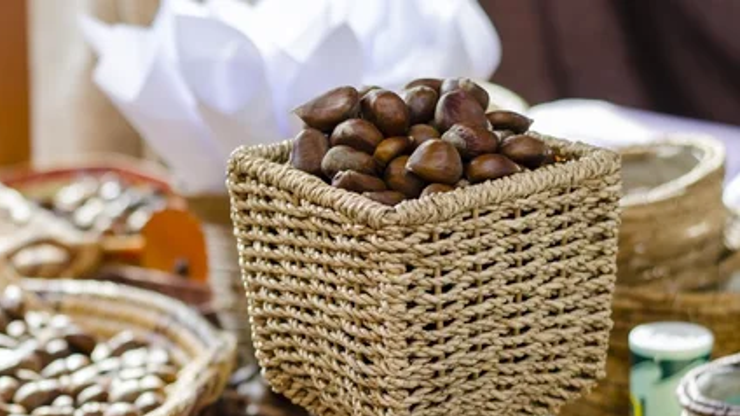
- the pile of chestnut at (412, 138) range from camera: 107.8 cm
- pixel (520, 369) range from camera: 107.5 cm
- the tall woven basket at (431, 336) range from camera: 104.2 cm
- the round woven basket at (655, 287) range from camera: 142.0 cm
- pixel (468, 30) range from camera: 155.6 cm
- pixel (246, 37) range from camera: 145.6 cm
